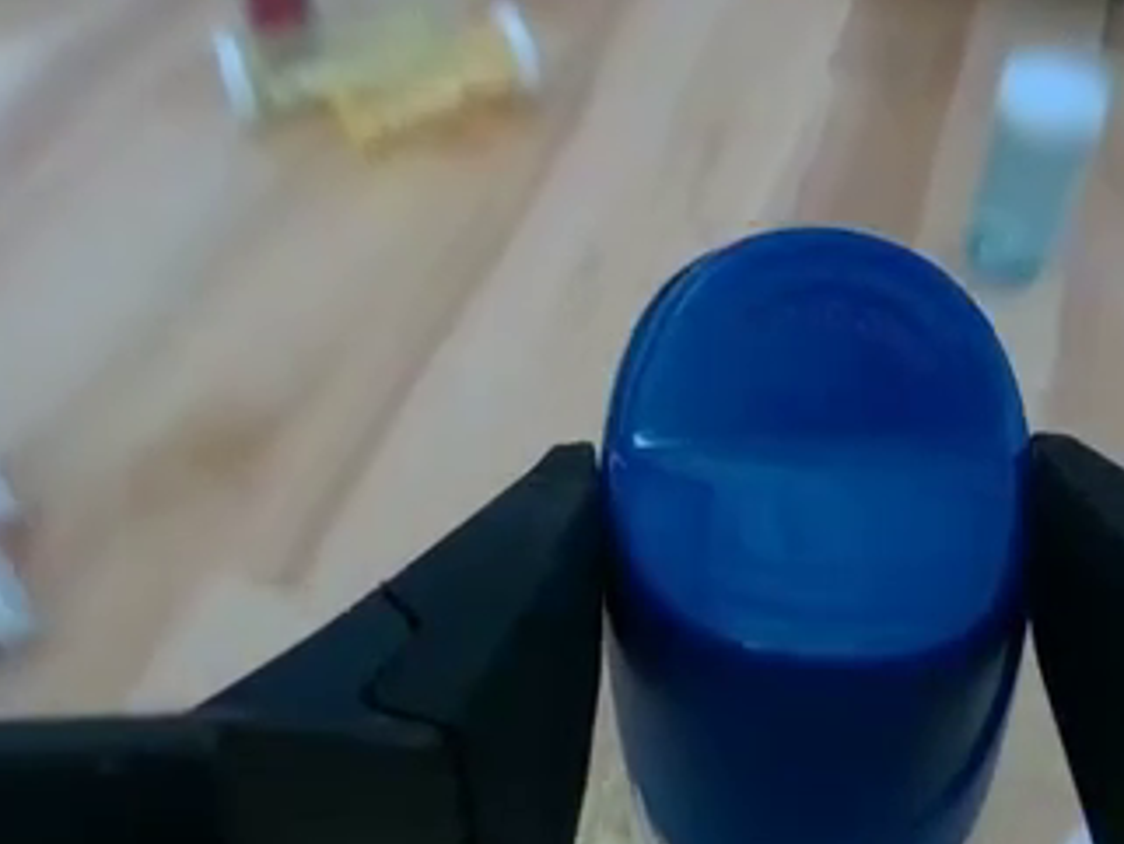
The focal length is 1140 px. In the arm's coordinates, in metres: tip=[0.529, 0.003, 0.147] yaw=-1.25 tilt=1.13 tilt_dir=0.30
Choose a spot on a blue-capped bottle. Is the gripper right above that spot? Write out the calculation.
Blue-capped bottle: at (814, 502)
Where the gripper would land: (802, 499)
Gap right in the picture ≈ -0.001 m
Gap up in the picture ≈ -0.008 m
Picture right, in the arm's axes = (cos(yaw), sin(yaw)) = (cos(-1.25), sin(-1.25)) = (0.315, -0.949)
Picture up, in the arm's axes = (-sin(yaw), cos(yaw)) = (0.949, 0.315)
Move = gap right × picture right + gap up × picture up = -0.001 × (0.315, -0.949) + (-0.008) × (0.949, 0.315) = (-0.008, -0.002) m
Goal = tip + move = (0.529, 0.003) + (-0.008, -0.002) = (0.521, 0.001) m
Distance to move = √((-0.008)² + (-0.002)²) = 0.008 m
Lined up (within 0.02 m)? 0.008 < 0.02, so yes
